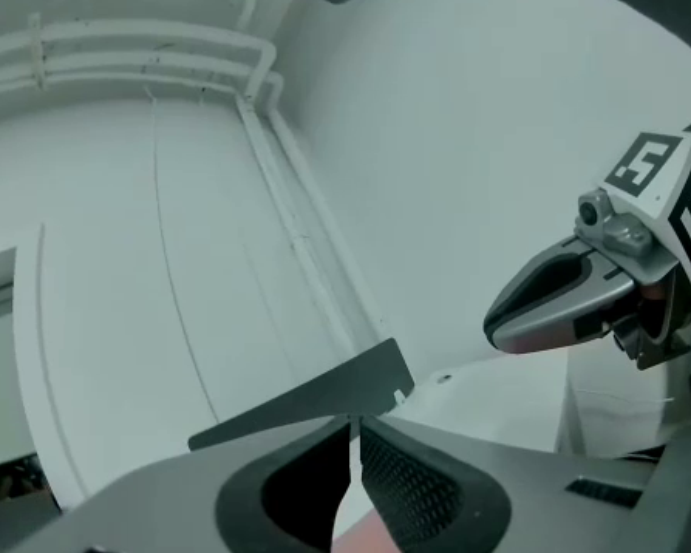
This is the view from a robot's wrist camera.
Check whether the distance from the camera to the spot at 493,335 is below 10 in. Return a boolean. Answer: true
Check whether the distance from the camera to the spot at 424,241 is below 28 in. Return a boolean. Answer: false
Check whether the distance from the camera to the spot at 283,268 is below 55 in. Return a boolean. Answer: true
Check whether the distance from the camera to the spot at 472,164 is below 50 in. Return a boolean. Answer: true
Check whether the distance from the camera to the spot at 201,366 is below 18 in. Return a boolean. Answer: false
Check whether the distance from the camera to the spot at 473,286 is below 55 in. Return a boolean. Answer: true
